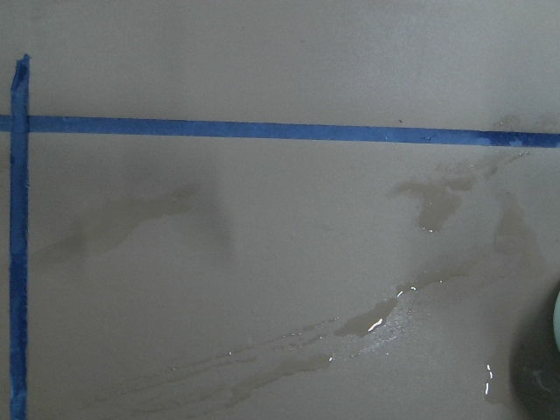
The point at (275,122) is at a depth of 26.3 cm.
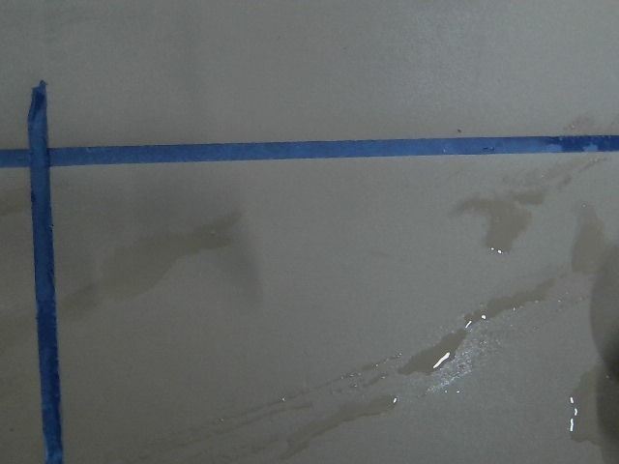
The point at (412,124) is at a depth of 26.7 cm.
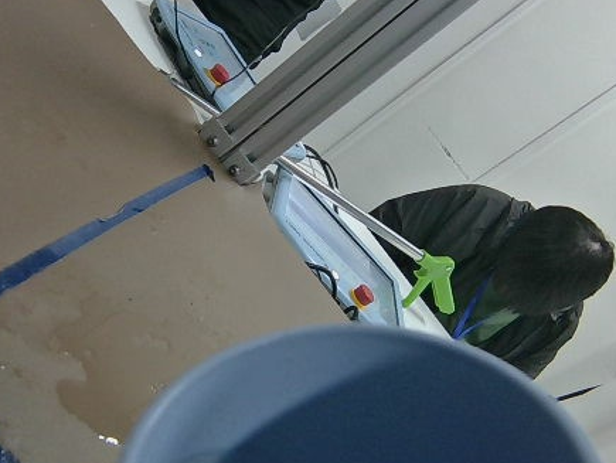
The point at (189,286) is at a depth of 43.3 cm.
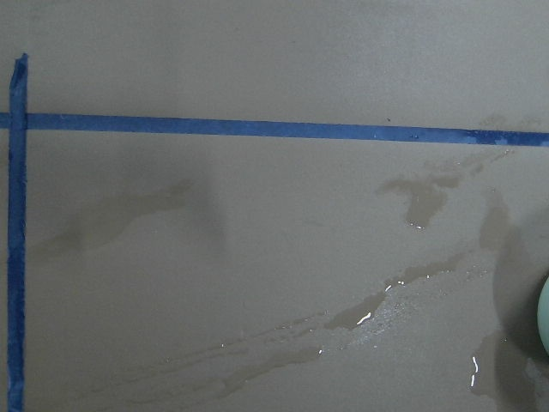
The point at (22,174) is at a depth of 24.5 cm.
